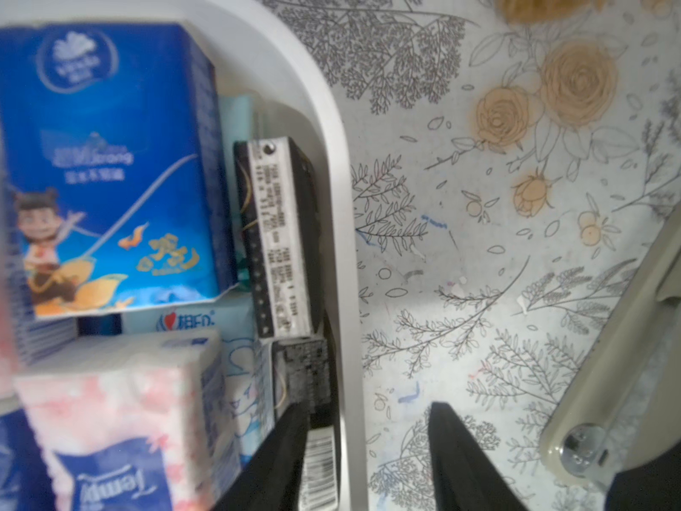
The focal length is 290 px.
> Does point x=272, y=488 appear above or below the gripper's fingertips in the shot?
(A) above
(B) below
(B)
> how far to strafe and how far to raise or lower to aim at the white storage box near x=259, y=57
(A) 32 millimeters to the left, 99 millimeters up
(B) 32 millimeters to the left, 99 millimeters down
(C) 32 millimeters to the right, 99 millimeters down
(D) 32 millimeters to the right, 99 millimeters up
(A)
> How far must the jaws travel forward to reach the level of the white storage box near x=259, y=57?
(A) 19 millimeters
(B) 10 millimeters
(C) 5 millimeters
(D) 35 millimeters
(D)
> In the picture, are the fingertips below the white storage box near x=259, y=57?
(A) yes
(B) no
(A)
